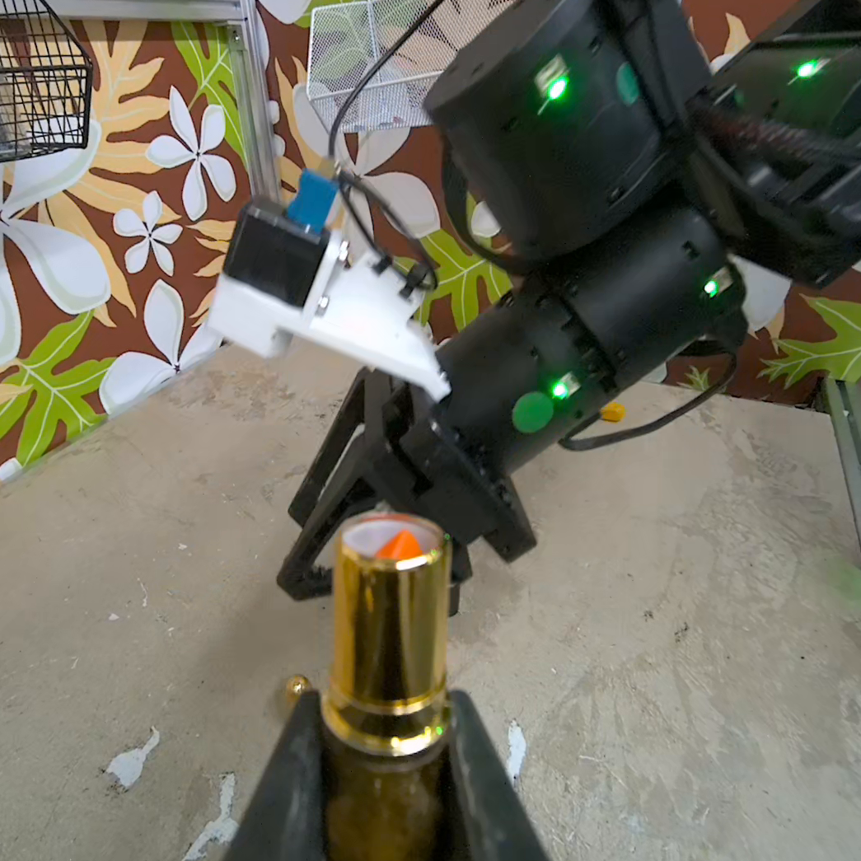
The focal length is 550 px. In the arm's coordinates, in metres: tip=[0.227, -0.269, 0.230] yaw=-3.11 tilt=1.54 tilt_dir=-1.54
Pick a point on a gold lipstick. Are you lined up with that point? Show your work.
Gold lipstick: pixel (387, 610)
Going straight down, the gripper lands at: (389, 723)
Gap right in the image ≈ 0.002 m
Gap up in the image ≈ -0.009 m, after correcting for the viewing angle (in raw pixels, the point is above the landing spot)
Image right, in the arm's axes = (cos(yaw), sin(yaw)) = (cos(-3.11), sin(-3.11)) = (-1.000, -0.032)
Image up, in the arm's axes = (-sin(yaw), cos(yaw)) = (0.032, -1.000)
Move = gap right × image right + gap up × image up = 0.002 × (-1.000, -0.032) + (-0.009) × (0.032, -1.000) = (-0.002, 0.009) m
Goal = tip + move = (0.227, -0.269) + (-0.002, 0.009) = (0.225, -0.260) m
Distance to move = √((-0.002)² + 0.009²) = 0.009 m
Lined up (within 0.02 m)? 0.009 < 0.02, so yes
